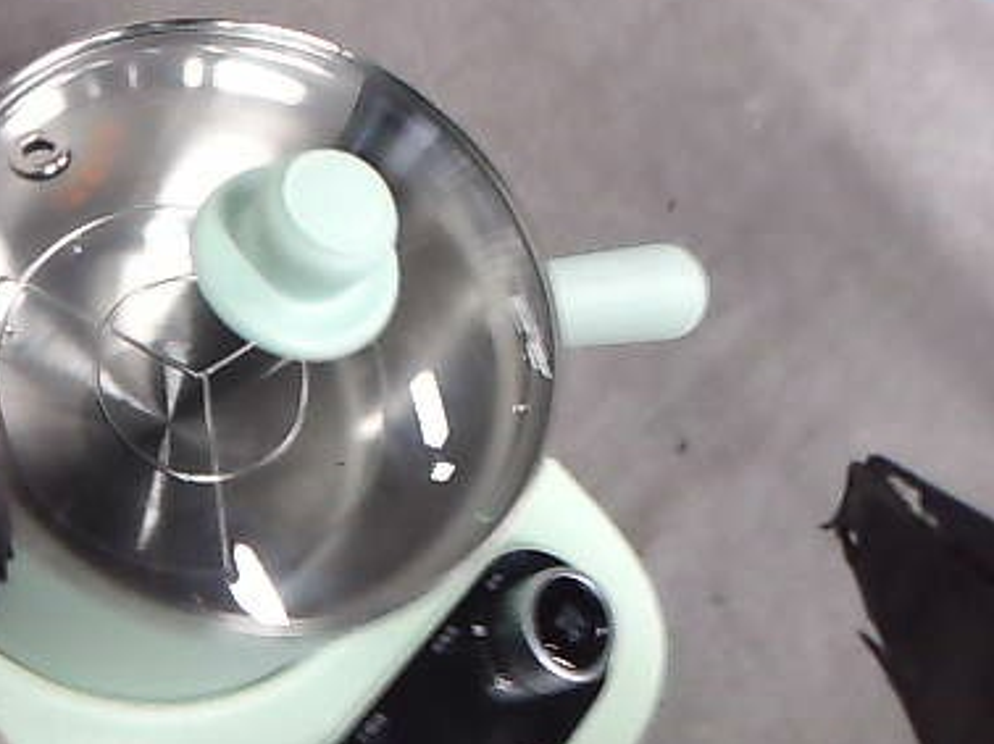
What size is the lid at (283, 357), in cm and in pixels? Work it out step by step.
True span ≈ 15.3 cm
Opposite edges: (5, 86), (474, 543)
Span in the image = √((474 − 5)² + (543 − 86)²) = 655 px
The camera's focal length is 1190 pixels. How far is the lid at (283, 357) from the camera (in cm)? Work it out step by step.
Distance from the camera = focal length × true span / span in the image = 1190 × 15.3 / 655 = 27.8 cm
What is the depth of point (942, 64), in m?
0.747
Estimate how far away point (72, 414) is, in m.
0.263
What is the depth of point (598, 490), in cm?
47.6
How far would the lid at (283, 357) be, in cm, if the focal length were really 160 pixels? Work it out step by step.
Distance from the camera = focal length × true span / span in the image = 160 × 15.3 / 655 = 3.7 cm
